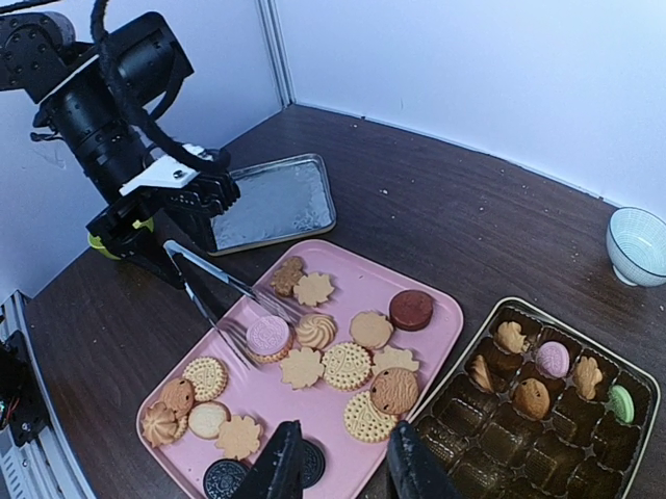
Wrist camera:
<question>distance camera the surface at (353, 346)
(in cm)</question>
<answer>32.5</answer>
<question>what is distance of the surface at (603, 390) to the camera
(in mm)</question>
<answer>222</answer>
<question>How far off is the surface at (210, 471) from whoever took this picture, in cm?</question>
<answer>25.1</answer>
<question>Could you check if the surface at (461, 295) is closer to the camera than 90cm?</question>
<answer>yes</answer>
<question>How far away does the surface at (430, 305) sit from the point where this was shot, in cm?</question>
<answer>33.8</answer>
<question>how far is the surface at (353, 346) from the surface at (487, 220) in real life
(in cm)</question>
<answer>24.7</answer>
